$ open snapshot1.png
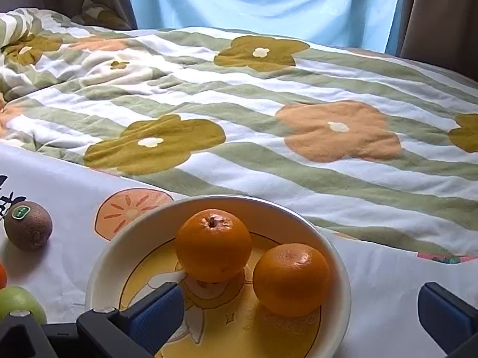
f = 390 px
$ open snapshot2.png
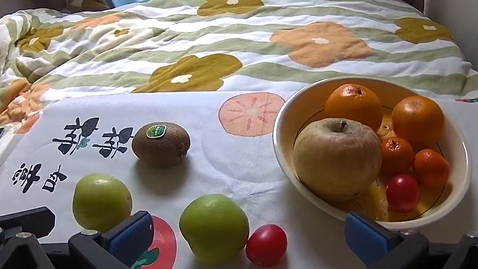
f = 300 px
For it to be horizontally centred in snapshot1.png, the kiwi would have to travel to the right.
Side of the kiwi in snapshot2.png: left.
